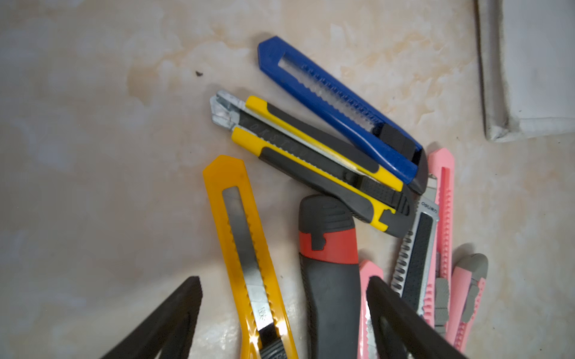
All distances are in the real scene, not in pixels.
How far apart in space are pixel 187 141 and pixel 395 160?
141 mm

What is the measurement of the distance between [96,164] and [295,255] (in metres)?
0.122

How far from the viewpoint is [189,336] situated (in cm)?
8.5

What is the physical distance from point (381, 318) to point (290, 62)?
0.447 feet

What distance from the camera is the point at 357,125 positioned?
13.9 cm

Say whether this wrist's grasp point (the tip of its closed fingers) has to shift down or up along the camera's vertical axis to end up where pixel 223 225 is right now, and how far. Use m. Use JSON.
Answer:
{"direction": "up", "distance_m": 0.025}

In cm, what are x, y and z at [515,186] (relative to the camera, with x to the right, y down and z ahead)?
(25.7, 1.2, 22.4)

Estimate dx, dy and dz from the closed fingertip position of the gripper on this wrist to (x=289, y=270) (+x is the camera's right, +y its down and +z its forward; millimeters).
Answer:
(3, 9, 40)

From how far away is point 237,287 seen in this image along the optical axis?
10.9 centimetres

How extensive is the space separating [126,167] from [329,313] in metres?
0.139

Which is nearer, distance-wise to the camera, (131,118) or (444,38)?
(131,118)

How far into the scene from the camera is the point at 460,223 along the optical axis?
193 mm

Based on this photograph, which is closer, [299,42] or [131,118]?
[131,118]

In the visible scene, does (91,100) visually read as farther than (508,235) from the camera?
No

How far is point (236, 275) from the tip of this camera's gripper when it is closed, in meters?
0.030

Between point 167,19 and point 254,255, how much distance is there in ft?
0.435

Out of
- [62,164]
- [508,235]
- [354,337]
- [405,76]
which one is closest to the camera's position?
[62,164]

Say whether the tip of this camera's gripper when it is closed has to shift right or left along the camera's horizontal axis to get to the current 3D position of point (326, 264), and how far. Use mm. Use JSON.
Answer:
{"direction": "right", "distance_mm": 26}

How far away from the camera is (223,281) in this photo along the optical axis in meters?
0.119

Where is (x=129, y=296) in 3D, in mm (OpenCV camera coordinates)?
(-81, 59, 105)

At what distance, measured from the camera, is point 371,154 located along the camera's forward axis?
0.476 ft

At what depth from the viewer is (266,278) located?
11.4cm

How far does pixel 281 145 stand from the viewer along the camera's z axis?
122mm

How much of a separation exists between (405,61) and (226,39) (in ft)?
0.482

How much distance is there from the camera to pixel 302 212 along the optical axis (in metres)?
0.125

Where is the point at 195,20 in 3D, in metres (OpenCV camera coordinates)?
(-0.052, -0.084, 0.117)

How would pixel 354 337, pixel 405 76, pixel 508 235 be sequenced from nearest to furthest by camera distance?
pixel 354 337
pixel 405 76
pixel 508 235
